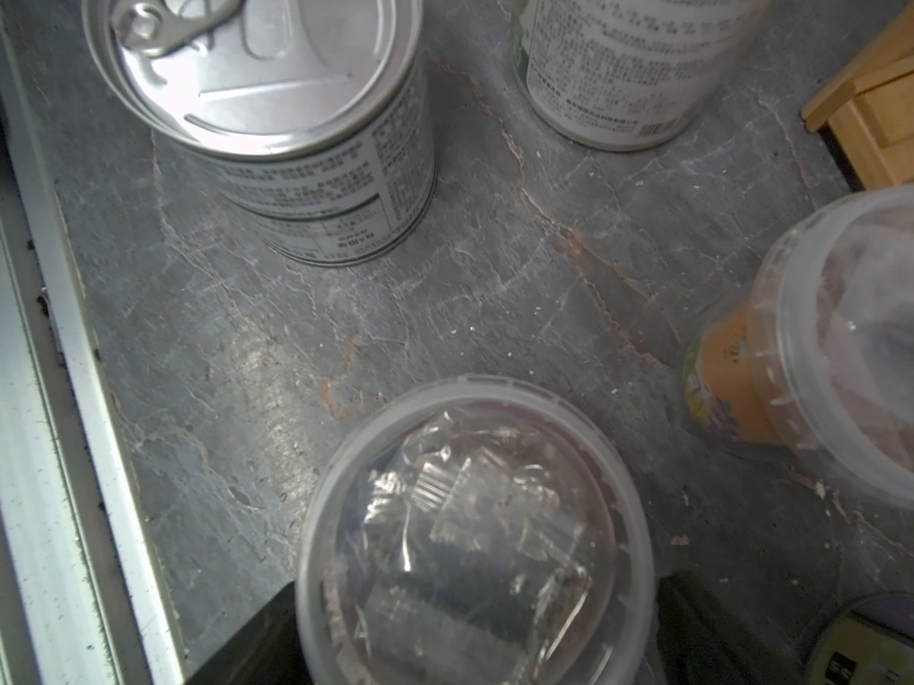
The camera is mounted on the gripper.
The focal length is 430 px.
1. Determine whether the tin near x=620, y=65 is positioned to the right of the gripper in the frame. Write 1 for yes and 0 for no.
1
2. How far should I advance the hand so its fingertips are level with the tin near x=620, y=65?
95 millimetres
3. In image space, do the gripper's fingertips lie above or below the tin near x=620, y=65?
below
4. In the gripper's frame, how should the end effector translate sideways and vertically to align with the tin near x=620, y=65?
right 39 millimetres, then up 107 millimetres
